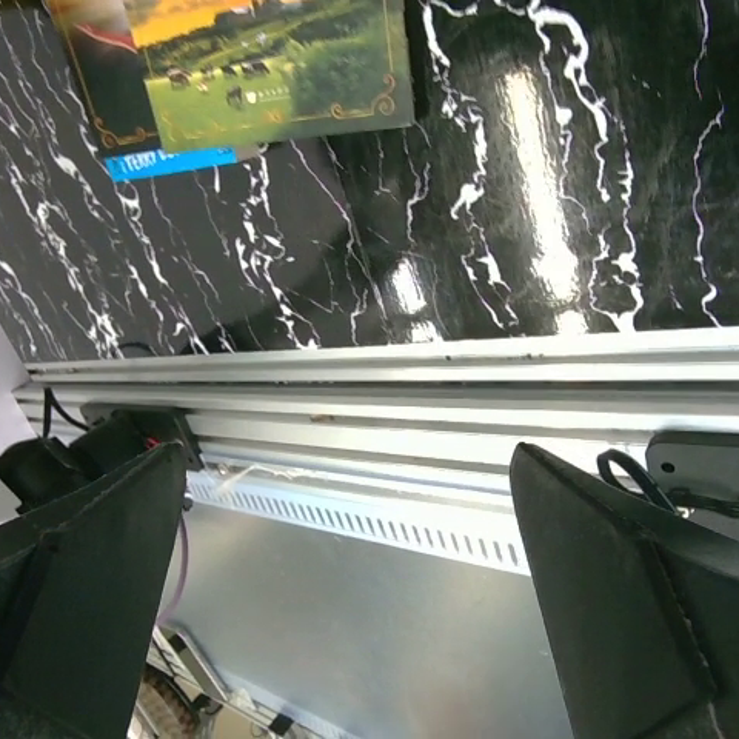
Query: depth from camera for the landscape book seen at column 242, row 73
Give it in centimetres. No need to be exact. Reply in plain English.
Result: It's 30 centimetres away.
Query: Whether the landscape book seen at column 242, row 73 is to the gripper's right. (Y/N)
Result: N.
